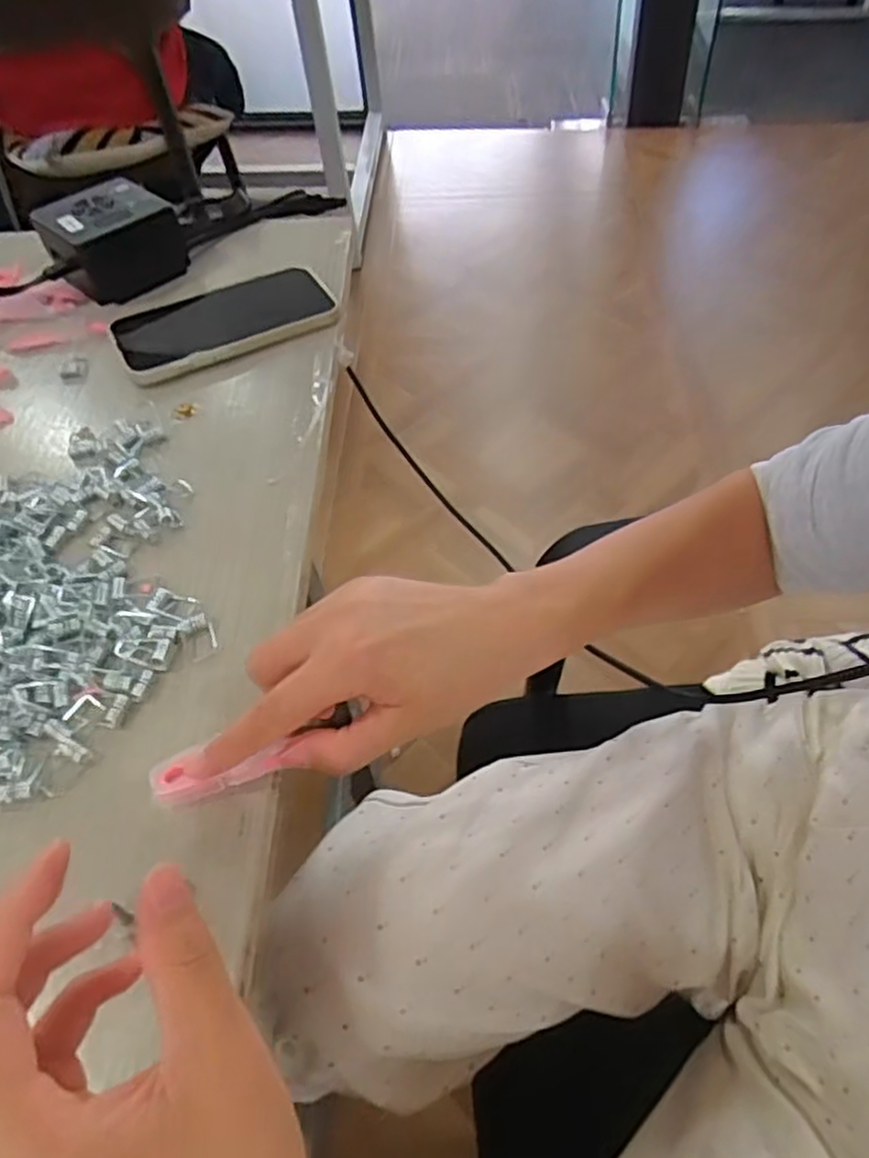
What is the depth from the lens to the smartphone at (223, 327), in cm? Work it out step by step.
Edges: (121, 358), (331, 292)
Physical span across the view ≈ 15.1 cm
Span in the image = √((331 - 121)² + (358 - 292)²) = 220 px
Focal length ≈ 720 px
Depth = focal length × physical span / span in the image = 720 × 15.1 / 220 = 49.4 cm
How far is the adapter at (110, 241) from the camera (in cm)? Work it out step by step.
Edges: (52, 257), (173, 206)
Physical span across the view ≈ 9.6 cm
Span in the image = √((173 - 52)² + (257 - 206)²) = 131 px
Depth = focal length × physical span / span in the image = 720 × 9.6 / 131 = 52.8 cm
